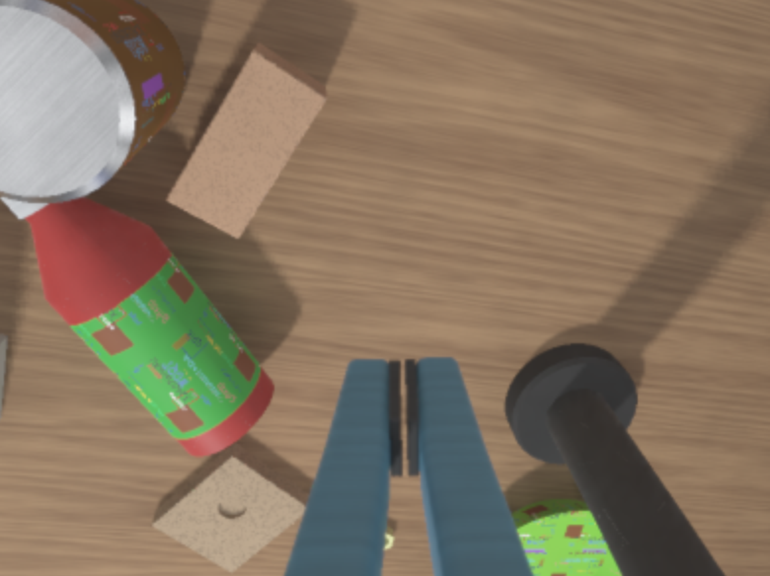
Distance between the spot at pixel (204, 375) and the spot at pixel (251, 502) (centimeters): 14.1
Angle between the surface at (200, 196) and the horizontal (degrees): 0
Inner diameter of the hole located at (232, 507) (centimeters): 1.9
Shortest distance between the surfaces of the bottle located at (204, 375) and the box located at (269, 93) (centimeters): 2.2
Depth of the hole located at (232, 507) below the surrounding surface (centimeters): 0.3
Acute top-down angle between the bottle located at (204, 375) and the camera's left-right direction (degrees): 61
